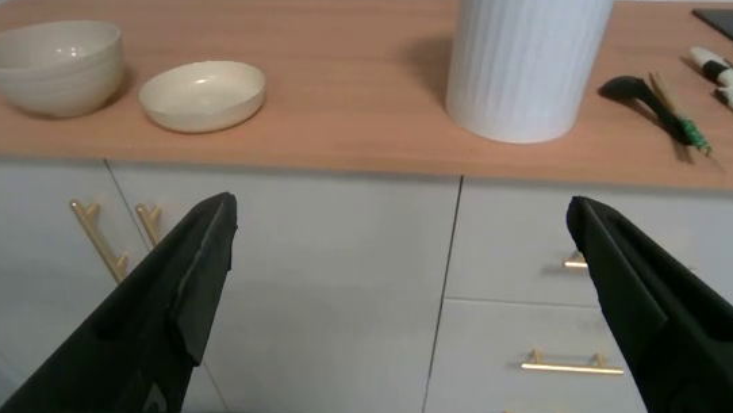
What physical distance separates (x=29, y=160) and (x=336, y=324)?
0.419 m

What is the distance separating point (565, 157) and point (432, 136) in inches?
5.00

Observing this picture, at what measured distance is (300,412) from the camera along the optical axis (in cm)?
89.5

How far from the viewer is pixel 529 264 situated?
0.514 m

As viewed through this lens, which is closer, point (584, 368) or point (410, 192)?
point (410, 192)

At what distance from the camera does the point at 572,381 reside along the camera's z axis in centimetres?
68.4

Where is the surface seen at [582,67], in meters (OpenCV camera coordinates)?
(0.192, -0.124, 0.392)

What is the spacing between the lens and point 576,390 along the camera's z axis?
706 millimetres

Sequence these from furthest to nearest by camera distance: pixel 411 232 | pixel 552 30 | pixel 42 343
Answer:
pixel 42 343 > pixel 411 232 > pixel 552 30

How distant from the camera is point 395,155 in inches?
16.02

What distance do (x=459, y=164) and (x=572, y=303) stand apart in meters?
0.284

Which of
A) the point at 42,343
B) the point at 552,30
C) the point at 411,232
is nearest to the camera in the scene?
the point at 552,30

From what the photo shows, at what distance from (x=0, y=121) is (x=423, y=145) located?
1.418ft

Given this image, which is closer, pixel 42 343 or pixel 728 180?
pixel 728 180

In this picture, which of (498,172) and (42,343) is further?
(42,343)

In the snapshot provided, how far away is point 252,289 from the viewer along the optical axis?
600 millimetres

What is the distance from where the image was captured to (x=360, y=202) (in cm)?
47.1

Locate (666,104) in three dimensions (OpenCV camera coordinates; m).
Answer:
(0.328, -0.111, 0.478)

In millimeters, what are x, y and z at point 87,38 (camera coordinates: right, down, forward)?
(-321, -193, 517)

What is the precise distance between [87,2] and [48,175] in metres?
0.478

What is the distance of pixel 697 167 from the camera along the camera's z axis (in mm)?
406

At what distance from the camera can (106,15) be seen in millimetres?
736

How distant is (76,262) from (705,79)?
2.780 ft
